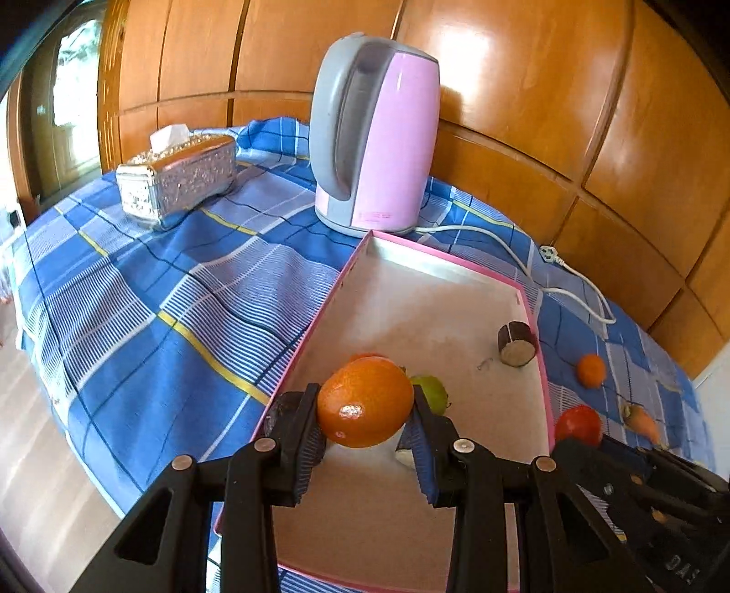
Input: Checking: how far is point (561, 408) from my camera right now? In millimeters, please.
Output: approx. 215 mm
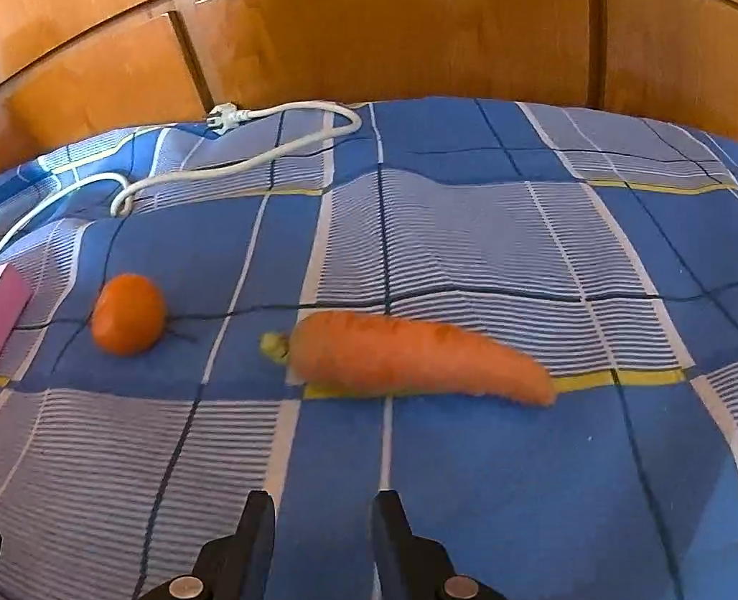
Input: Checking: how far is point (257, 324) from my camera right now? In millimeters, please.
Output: approx. 198 mm
